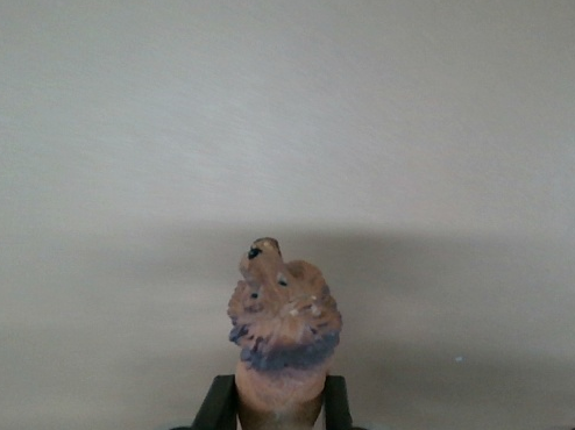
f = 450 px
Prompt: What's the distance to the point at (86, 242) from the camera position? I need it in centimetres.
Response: 24.0 cm

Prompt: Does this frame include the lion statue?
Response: yes

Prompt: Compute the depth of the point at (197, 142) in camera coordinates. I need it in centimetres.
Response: 23.6 cm

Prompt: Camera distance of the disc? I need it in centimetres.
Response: I don't see a disc.

